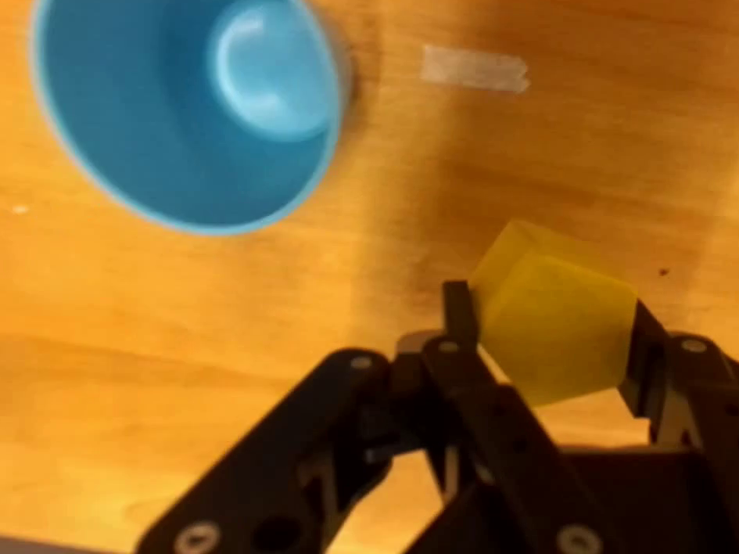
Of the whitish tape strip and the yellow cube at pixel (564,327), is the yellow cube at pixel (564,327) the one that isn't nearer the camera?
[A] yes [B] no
B
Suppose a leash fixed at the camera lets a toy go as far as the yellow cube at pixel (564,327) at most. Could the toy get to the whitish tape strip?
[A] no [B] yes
A
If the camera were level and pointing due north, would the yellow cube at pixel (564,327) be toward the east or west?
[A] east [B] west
A
